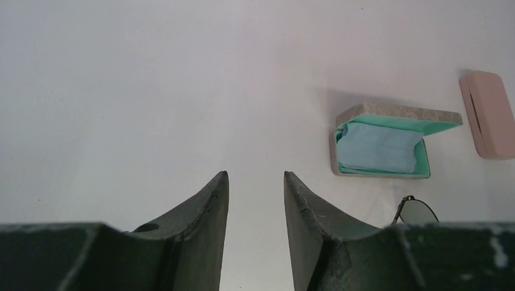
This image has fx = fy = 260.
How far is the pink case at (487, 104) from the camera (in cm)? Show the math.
True size ≈ 16.4 cm
Opposite edges: (479, 71), (501, 159)
Apparent size = sqrt((501 - 479)^2 + (159 - 71)^2) = 91 px
Distance = focal length * true size / apparent size = 260 * 16.4 / 91 = 46.9 cm
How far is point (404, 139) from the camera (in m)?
0.394
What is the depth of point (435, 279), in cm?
2.9
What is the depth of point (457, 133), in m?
0.451
